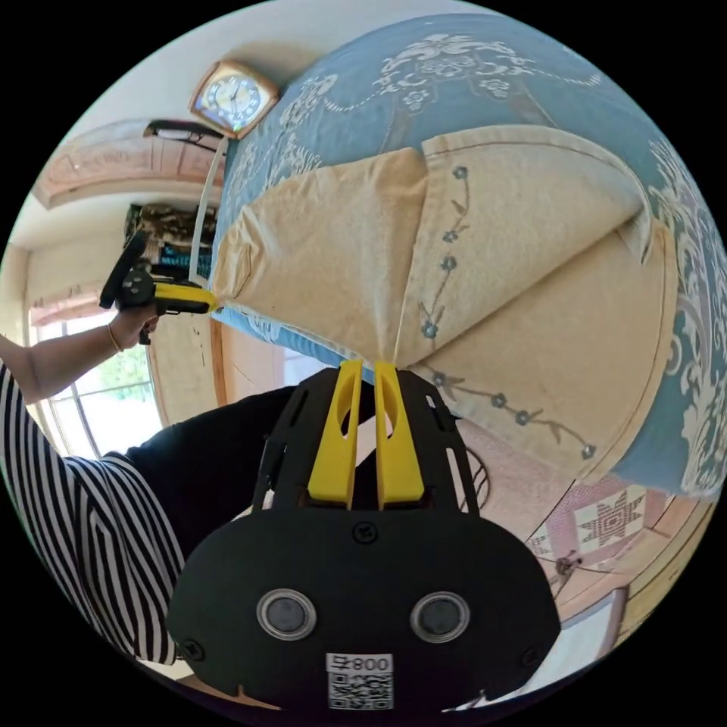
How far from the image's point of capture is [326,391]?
0.096 metres

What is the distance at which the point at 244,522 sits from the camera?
43 mm

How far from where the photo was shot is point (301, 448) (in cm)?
7.1

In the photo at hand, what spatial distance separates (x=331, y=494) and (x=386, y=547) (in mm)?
24

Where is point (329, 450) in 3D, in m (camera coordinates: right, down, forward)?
(-0.013, 0.029, 0.072)

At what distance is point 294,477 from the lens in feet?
0.204

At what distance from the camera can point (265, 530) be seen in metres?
0.042

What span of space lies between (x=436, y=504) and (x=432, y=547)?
1.6 cm

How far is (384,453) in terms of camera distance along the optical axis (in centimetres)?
7.2

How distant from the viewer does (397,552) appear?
40 mm

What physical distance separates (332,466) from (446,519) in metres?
0.039

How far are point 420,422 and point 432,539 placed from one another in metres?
0.046

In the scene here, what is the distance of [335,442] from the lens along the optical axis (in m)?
0.075

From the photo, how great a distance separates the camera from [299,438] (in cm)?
7.5

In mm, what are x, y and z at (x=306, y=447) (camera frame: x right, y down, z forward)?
(-22, 28, 72)

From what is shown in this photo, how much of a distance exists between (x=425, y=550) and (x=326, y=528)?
0.025 meters

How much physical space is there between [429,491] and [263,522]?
5.0 cm

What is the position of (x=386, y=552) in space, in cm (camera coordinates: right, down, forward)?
(0.5, 4.4, 4.0)
